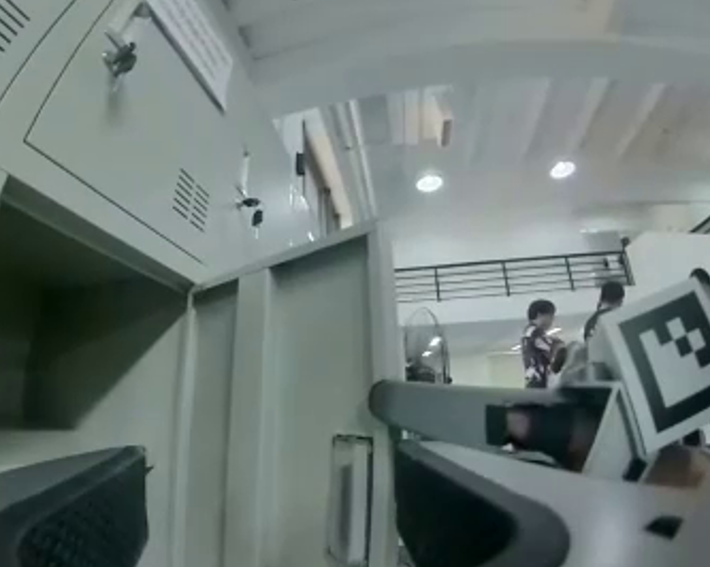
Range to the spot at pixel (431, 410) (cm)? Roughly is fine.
The camera is 16 cm from the spot at pixel (431, 410).

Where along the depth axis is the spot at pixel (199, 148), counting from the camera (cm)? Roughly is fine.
The spot at pixel (199, 148) sits about 39 cm away.

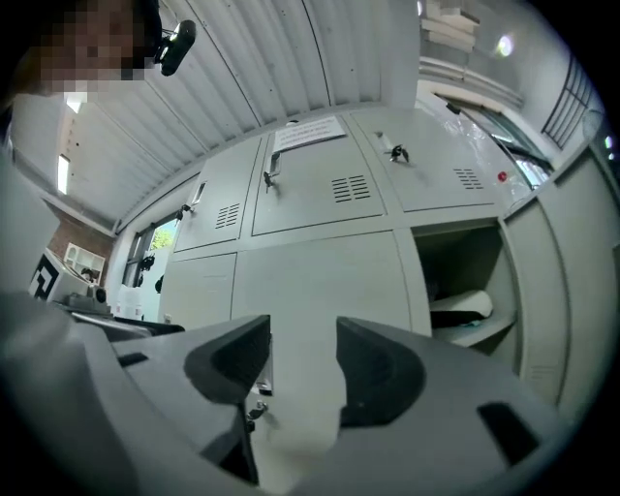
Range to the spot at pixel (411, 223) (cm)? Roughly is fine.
The camera is 21 cm from the spot at pixel (411, 223).

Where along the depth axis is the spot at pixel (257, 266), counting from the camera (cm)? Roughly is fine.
The spot at pixel (257, 266) sits about 26 cm away.

